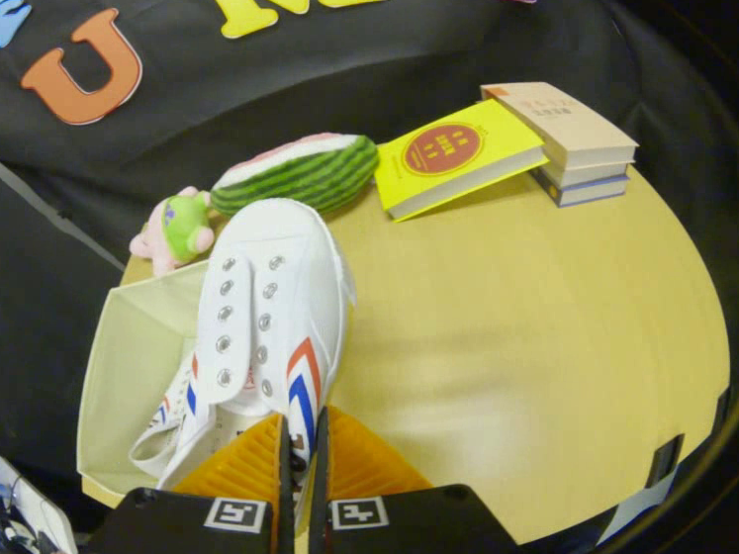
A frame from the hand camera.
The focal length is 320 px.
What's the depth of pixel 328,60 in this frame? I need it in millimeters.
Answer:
It's roughly 494 millimeters from the lens.
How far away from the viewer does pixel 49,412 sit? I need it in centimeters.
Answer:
Roughly 49.2 centimeters from the viewpoint.
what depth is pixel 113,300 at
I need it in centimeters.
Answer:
The depth is 31.7 centimeters.
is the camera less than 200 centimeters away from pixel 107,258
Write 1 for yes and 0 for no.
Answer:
1
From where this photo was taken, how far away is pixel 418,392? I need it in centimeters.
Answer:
It's about 33.0 centimeters away.
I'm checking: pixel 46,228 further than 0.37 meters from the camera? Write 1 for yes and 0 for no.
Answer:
1
